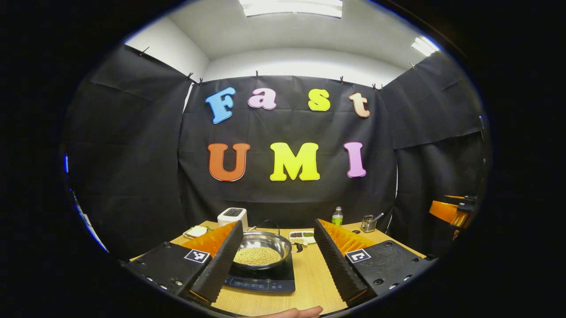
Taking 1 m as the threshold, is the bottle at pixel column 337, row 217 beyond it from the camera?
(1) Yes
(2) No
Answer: 2
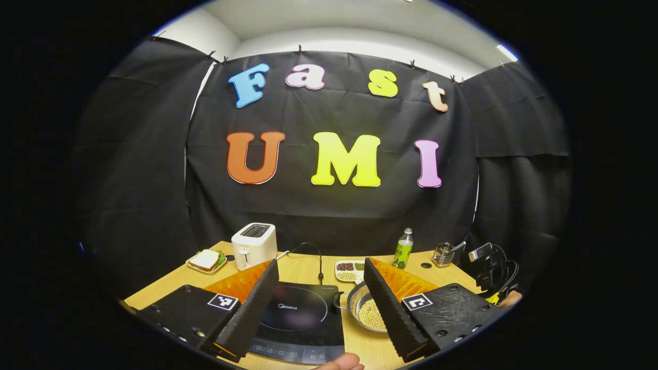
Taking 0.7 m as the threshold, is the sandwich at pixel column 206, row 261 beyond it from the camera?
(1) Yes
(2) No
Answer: 2
